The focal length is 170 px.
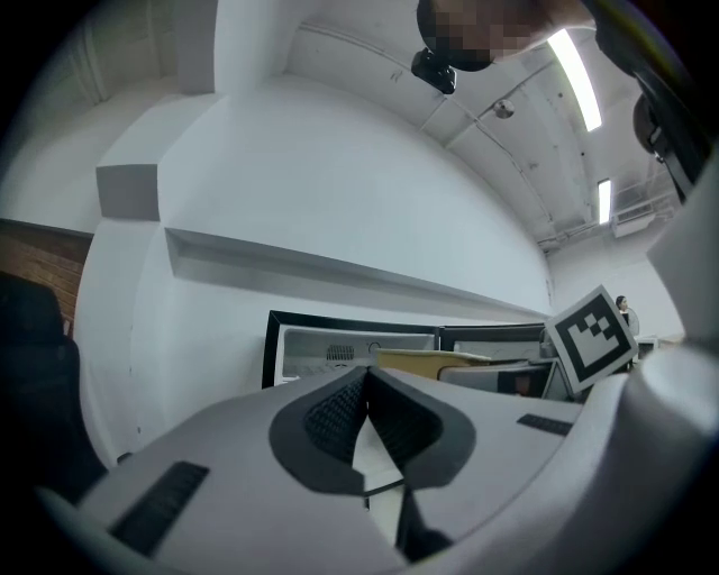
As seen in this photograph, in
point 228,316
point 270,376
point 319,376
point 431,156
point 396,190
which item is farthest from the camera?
point 431,156

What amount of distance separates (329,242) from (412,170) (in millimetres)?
877

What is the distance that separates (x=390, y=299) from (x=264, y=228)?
2.258ft

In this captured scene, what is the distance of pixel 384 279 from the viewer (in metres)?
0.859

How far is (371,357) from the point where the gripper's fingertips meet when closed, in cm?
48.6

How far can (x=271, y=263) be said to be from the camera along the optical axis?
692mm

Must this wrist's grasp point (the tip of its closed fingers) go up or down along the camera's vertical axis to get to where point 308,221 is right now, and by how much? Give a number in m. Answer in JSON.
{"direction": "up", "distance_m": 0.309}

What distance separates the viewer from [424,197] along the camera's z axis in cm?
99.5

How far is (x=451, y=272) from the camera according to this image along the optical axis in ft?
3.101

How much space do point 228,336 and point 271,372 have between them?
48.6 cm

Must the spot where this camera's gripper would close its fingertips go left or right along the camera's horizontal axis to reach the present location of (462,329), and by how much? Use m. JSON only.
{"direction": "right", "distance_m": 0.236}

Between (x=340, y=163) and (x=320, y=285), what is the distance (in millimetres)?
645

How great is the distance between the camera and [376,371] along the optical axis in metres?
0.100

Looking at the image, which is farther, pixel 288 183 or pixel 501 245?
pixel 501 245

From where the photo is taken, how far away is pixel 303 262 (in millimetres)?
707

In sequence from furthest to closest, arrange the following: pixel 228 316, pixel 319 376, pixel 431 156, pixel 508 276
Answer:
pixel 508 276, pixel 431 156, pixel 228 316, pixel 319 376

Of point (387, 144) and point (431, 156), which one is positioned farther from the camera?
point (431, 156)

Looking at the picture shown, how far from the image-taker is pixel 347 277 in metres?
0.834

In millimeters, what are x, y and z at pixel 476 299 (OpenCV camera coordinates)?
(901, 106, 1176)

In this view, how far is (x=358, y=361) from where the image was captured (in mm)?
535

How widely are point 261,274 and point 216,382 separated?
0.489 metres

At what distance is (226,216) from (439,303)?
48.57 inches

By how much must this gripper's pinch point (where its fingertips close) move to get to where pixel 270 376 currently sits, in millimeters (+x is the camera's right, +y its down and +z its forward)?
(-165, 104, 141)

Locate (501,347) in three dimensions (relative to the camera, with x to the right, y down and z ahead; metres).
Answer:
(0.298, 0.132, 0.289)

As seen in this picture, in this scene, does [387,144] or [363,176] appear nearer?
[363,176]

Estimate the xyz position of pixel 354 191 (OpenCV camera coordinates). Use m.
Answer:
(-0.035, -0.461, 0.763)

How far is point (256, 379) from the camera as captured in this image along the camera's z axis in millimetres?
569
